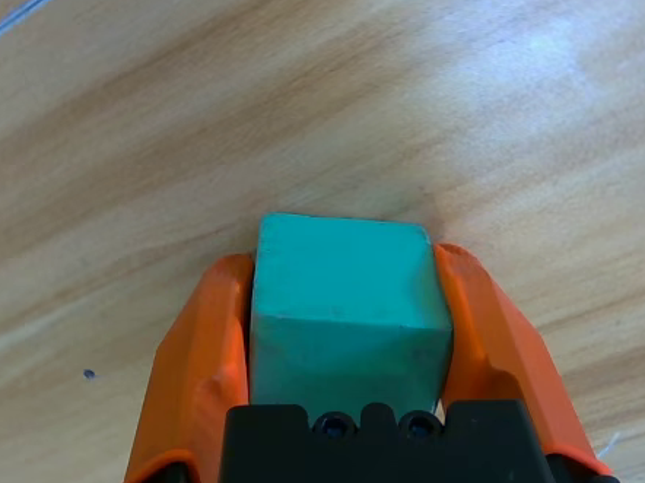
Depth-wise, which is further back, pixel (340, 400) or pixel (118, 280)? The more distant is pixel (118, 280).
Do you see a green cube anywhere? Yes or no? yes
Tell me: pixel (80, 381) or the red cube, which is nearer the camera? I'd need a view that shows the red cube, and this one doesn't.
